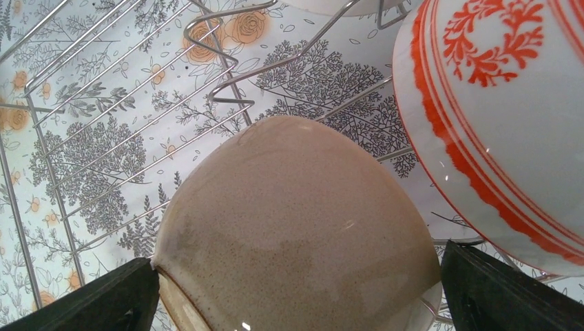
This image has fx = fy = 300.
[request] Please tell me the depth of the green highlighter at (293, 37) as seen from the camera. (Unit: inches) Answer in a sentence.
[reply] This photo doesn't show any green highlighter.
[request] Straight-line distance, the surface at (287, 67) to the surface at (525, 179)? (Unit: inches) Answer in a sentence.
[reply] The estimated distance from the surface at (525, 179) to the surface at (287, 67) is 6.7 inches.
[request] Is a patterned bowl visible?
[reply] yes
